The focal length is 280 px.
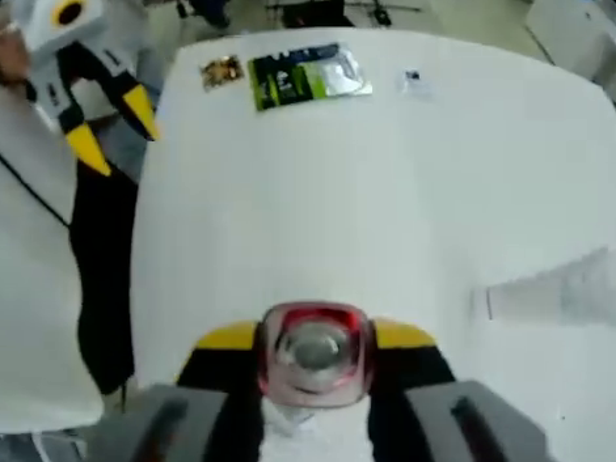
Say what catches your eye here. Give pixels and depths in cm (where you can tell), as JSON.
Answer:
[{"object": "green sachet", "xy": [304, 76], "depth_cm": 33.7}, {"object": "white tube", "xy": [551, 289]}]

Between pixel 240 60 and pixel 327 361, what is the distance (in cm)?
41.7

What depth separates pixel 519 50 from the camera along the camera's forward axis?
1.30 meters

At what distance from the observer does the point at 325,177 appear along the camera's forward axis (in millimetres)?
302

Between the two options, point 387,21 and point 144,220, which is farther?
point 387,21

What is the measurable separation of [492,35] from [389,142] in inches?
83.92

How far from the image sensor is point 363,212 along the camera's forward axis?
292 mm

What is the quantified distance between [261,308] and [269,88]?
28.0 centimetres

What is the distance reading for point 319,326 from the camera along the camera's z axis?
90 millimetres

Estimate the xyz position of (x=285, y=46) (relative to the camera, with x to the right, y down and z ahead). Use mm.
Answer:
(-38, -286, 355)

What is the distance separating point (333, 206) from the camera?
0.965 ft

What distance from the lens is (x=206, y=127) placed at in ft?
1.06

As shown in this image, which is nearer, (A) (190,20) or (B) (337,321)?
(B) (337,321)

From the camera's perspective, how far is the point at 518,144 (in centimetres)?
31.0

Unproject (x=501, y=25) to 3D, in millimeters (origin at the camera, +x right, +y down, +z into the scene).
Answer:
(1652, -1692, 1369)

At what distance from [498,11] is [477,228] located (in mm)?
2809

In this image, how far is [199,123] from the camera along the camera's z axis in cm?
32.4

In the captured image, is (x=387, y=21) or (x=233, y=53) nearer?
(x=233, y=53)
